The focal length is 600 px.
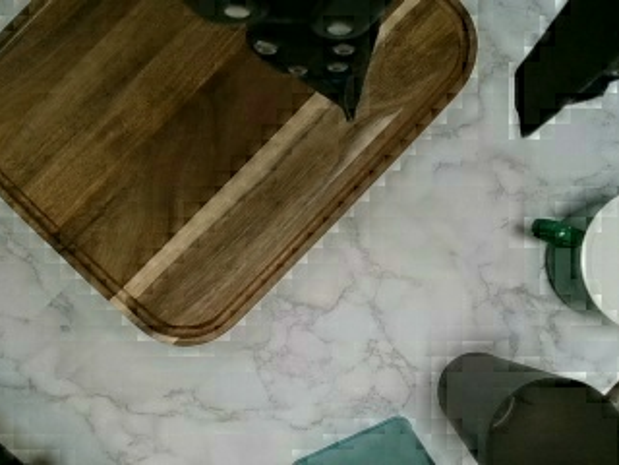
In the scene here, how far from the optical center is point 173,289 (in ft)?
1.66

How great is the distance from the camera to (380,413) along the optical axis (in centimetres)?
52.2

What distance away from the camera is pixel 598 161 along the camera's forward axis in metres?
0.53

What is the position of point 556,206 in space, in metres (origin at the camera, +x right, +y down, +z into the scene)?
(0.220, -0.023, 0.529)

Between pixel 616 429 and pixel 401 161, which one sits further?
pixel 401 161

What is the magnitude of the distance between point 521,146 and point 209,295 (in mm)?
304

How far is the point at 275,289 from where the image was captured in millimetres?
522

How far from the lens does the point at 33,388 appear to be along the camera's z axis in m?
0.52

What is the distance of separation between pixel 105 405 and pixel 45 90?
0.890ft

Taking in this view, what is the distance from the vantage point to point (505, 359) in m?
0.53

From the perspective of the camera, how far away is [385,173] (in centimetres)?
52.4

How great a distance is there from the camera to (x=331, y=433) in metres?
0.52

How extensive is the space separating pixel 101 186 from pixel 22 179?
0.214 ft

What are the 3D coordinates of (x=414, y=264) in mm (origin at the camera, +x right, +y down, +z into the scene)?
(93, 28, 524)

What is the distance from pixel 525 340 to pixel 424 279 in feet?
0.34

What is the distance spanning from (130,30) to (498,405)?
1.349ft

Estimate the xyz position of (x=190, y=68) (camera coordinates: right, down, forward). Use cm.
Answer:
(-10.1, -13.9, 50.8)

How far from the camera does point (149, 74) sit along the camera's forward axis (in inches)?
19.96

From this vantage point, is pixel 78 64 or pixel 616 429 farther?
pixel 78 64

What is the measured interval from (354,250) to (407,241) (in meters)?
0.05
